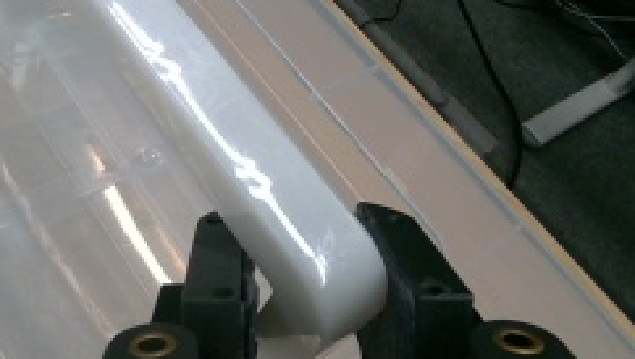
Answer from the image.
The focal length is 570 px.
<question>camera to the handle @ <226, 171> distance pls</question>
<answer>Roughly 9cm</answer>
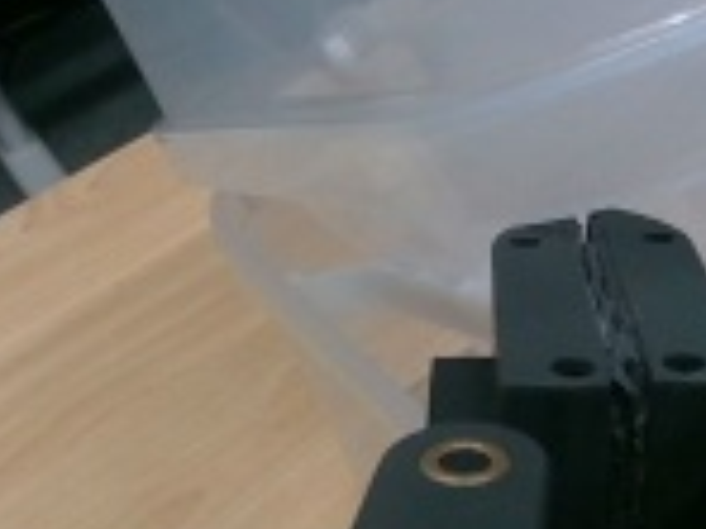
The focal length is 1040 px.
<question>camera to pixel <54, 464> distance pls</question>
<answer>Roughly 34cm</answer>
